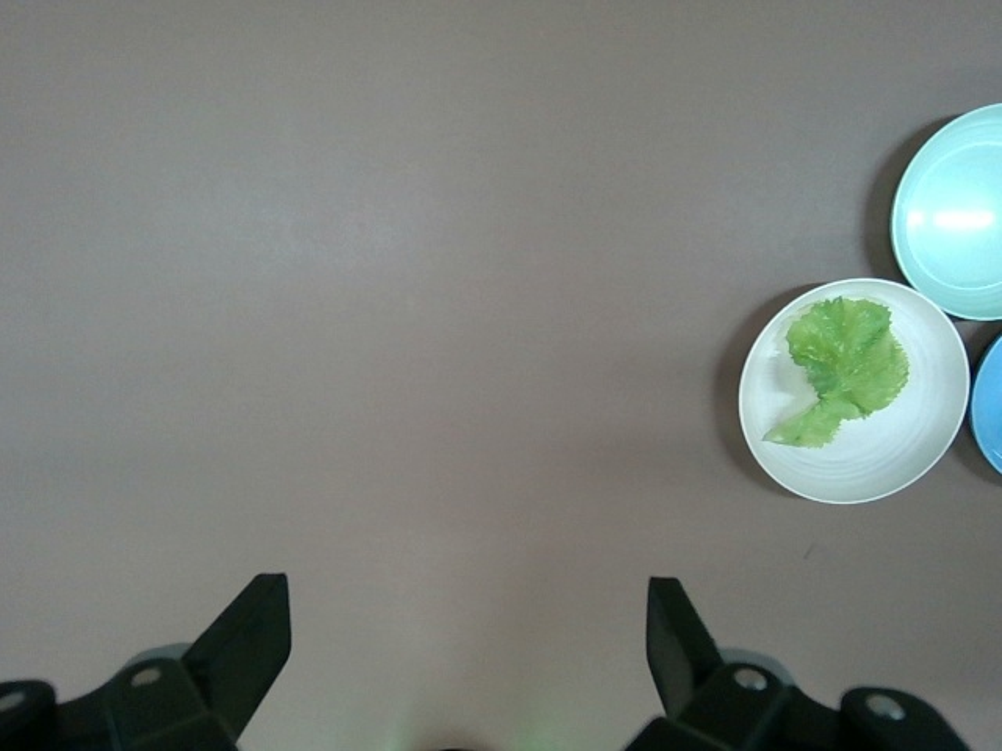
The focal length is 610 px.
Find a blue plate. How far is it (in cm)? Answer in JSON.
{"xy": [947, 199], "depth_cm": 57.7}
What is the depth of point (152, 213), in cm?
60.0
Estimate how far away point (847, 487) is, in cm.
61.2
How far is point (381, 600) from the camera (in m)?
0.663
